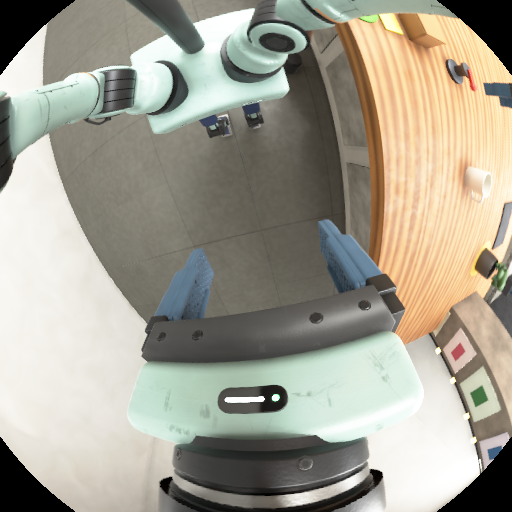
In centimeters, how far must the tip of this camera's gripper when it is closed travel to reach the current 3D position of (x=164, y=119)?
47.5

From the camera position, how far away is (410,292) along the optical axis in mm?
652

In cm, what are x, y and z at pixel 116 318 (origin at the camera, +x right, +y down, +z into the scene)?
(-167.8, 75.2, 175.0)

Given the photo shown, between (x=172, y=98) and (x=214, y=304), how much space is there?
1.931m

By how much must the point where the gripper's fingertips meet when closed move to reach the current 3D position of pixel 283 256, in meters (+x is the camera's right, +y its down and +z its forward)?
(0.237, 0.010, 1.498)

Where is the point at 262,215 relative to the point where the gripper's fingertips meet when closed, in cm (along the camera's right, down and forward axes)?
(4.5, -31.0, 129.3)

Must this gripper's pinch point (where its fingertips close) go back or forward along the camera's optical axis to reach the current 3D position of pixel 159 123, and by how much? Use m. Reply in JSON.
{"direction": "forward", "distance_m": 0.212}

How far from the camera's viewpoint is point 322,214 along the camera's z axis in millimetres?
1434

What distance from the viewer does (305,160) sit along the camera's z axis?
3.965 ft

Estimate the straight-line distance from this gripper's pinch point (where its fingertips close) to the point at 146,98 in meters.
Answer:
0.416

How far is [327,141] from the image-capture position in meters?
1.120

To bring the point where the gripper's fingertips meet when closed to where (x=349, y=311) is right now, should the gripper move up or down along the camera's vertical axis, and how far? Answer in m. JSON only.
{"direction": "down", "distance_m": 0.024}

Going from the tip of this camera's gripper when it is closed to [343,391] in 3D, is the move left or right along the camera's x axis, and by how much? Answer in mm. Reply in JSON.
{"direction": "right", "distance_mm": 17}

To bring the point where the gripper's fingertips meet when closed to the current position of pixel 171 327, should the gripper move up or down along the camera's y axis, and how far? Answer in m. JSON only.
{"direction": "down", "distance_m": 0.036}

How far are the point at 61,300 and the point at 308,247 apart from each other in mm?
2414

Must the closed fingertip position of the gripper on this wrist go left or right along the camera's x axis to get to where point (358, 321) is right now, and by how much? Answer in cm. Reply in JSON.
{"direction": "right", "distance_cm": 2.8}

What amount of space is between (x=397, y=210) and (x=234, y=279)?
1528mm

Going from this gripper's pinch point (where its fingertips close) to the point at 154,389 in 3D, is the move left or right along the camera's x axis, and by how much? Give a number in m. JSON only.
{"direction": "left", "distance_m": 0.039}

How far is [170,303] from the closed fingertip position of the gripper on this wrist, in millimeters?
84

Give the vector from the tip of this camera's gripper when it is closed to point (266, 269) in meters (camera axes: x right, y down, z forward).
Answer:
(0.091, 0.130, 1.575)
